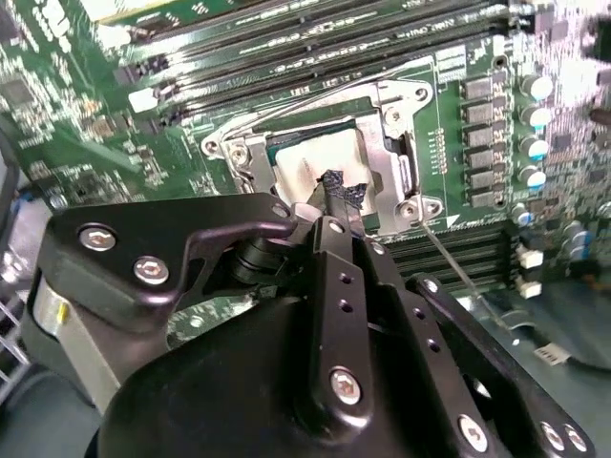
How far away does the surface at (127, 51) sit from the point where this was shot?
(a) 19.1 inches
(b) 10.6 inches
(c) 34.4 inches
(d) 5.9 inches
d

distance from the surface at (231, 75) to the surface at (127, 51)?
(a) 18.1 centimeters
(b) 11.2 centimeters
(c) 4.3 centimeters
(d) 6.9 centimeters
c

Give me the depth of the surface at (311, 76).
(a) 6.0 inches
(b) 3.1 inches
a

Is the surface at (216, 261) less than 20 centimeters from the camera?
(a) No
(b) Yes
b

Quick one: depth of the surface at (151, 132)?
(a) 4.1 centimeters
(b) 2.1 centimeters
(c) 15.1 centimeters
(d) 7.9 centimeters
c

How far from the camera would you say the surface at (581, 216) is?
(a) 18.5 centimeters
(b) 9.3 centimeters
a

